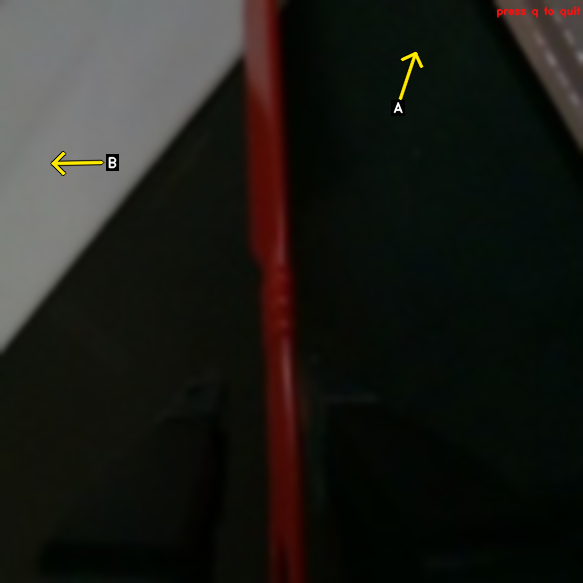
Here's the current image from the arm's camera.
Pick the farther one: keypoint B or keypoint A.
keypoint B
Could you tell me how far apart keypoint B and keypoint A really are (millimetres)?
145 mm
